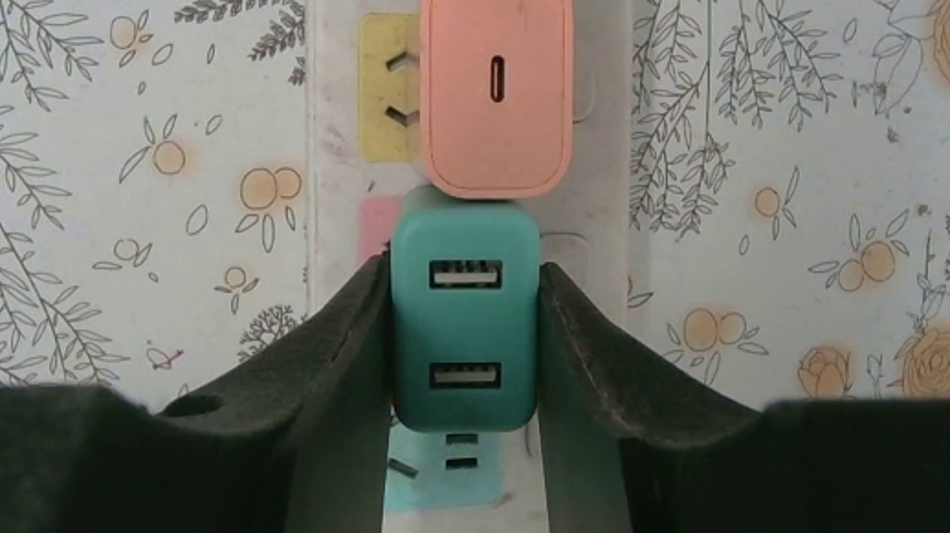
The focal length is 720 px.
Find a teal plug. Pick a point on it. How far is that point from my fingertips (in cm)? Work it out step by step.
Where the fingertips would meet: at (466, 276), depth ≈ 14.9 cm
Teal plug: at (464, 259), depth ≈ 12.4 cm
Ahead = object depth − fingertip depth = 12.4 − 14.9 = -2.5 cm
Right of the fingertips ≈ 0.0 cm
Down from the fingertips ≈ -0.6 cm
Total distance = √(ahead² + right² + down²) = √((-2.5)² + 0.0² + (-0.6)²) = 2.6 cm
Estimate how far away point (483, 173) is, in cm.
12.7
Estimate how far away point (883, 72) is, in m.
0.218
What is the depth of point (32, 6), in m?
0.181
